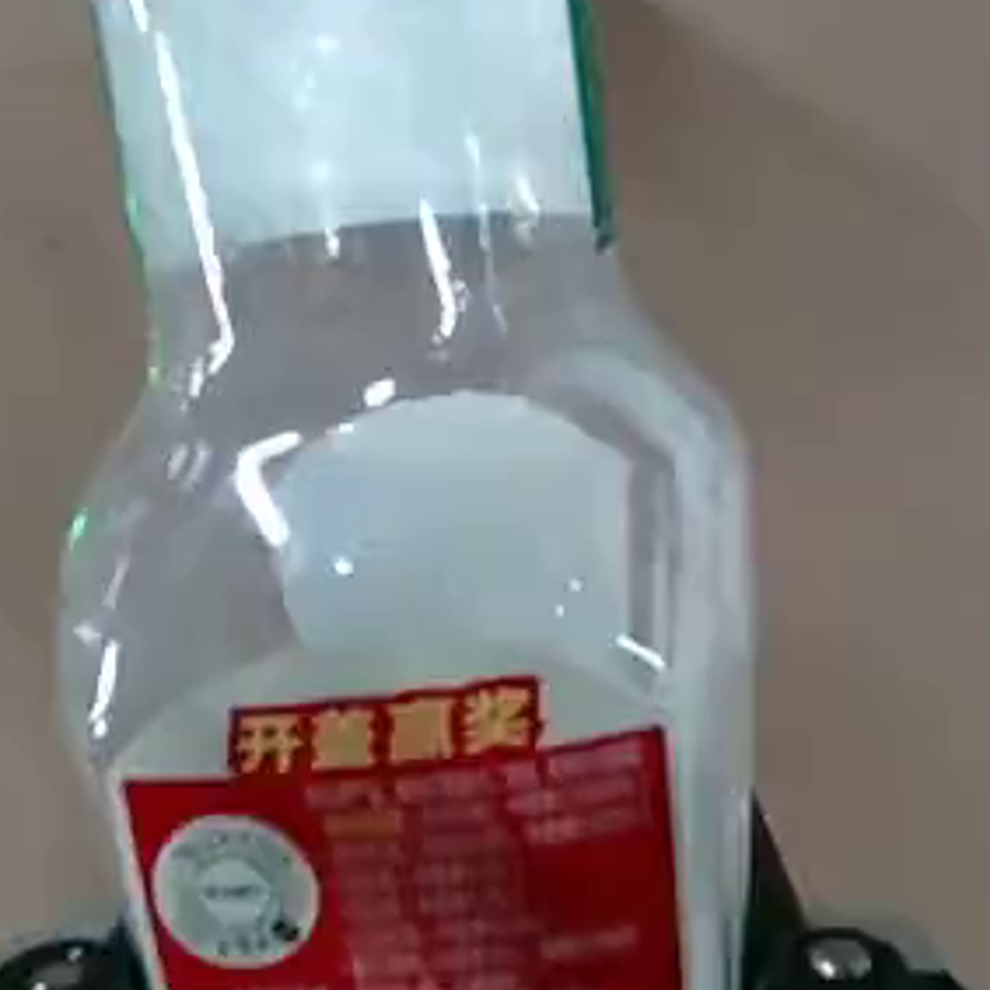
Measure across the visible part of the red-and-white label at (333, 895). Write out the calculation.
Actual size ~ 4.0 cm
Edge pixels: (148, 911), (671, 867)
Size in the image = sqrt((671 - 148)**2 + (911 - 867)**2) = 525 px
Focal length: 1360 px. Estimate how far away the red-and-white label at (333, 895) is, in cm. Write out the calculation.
Depth = focal length * actual size / size in the image = 1360 * 4.0 / 525 = 10.4 cm
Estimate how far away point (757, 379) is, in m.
0.647
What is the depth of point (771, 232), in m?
0.654
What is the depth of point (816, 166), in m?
0.651
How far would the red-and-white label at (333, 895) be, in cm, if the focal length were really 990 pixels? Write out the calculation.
Depth = focal length * actual size / size in the image = 990 * 4.0 / 525 = 7.5 cm
